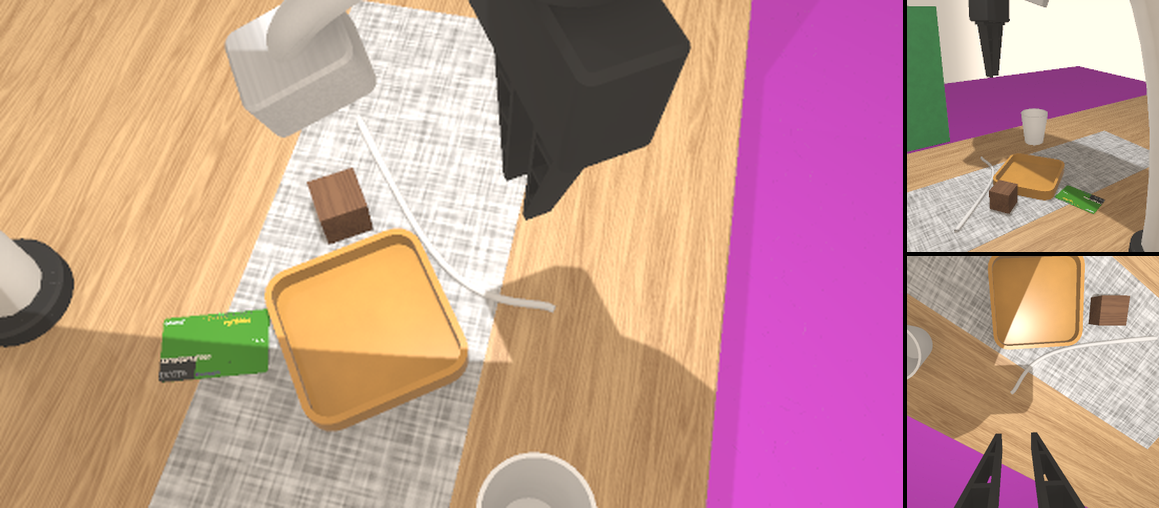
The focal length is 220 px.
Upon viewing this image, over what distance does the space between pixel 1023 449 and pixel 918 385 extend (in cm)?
21.6

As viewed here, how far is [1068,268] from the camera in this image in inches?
12.85

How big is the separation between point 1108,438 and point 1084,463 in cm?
6.7

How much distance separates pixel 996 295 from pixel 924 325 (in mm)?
118

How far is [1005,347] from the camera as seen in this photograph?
0.330 meters

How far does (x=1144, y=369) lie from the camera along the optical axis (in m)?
0.396

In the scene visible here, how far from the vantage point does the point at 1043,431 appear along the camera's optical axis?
1.333ft

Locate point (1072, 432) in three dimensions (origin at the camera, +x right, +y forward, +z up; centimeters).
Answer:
(7.2, 41.5, -9.3)

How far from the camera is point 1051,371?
374 mm

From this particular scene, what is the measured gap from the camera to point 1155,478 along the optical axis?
47.5cm

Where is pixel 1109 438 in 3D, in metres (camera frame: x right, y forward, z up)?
(0.145, 0.430, -0.108)

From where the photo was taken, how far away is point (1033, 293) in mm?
330

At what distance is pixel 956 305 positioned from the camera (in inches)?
12.67

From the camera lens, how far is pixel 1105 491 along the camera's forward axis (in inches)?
18.46

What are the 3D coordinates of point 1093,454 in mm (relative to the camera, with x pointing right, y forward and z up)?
(116, 436, -139)

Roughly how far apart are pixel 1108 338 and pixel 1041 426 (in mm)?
190

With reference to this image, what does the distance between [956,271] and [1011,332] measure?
4.53 inches
